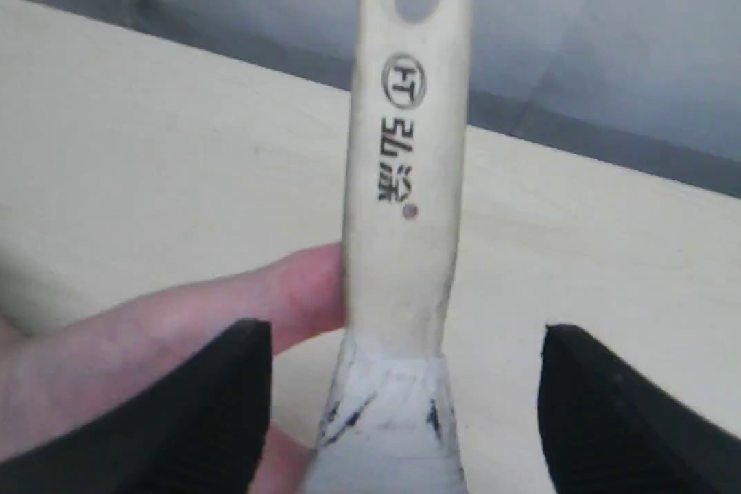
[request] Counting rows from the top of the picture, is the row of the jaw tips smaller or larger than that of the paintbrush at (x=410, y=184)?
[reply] larger
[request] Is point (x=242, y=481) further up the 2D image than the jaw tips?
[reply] no
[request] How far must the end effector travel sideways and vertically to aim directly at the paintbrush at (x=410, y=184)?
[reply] 0.0 cm to the right; 3.6 cm up
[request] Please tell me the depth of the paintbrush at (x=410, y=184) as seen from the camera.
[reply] roughly 11.1 cm
